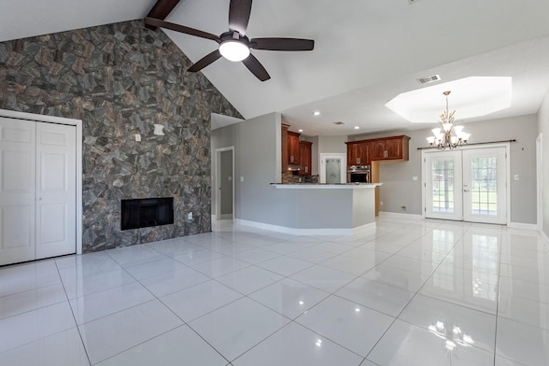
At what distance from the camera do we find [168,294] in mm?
2449

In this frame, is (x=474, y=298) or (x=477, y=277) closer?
(x=474, y=298)

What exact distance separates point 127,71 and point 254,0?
2600 mm

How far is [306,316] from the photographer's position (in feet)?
6.68

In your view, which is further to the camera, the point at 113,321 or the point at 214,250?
the point at 214,250

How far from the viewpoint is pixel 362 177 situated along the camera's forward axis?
789 centimetres

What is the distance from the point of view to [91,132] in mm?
3961

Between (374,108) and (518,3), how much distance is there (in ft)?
9.19

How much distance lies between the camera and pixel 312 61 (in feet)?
13.3

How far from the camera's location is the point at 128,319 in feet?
6.61

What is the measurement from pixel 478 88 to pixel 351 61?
323 centimetres

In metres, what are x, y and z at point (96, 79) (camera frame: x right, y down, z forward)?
(-2.94, -1.71, 4.00)

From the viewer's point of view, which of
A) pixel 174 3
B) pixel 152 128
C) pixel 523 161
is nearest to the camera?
pixel 174 3

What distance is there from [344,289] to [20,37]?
530 cm

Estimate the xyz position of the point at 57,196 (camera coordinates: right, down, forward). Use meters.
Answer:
(-3.31, 0.20, 3.72)

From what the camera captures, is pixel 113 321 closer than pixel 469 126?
Yes

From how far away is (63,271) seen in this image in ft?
10.4

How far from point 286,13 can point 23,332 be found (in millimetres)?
4421

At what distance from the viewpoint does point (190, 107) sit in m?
5.21

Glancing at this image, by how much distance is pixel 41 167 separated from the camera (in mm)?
3577

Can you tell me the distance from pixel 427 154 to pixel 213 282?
7.09 metres

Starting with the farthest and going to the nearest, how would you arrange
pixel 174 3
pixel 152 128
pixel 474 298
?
pixel 152 128, pixel 174 3, pixel 474 298

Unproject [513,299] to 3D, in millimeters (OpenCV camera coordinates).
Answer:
(2286, 1112, 2337)
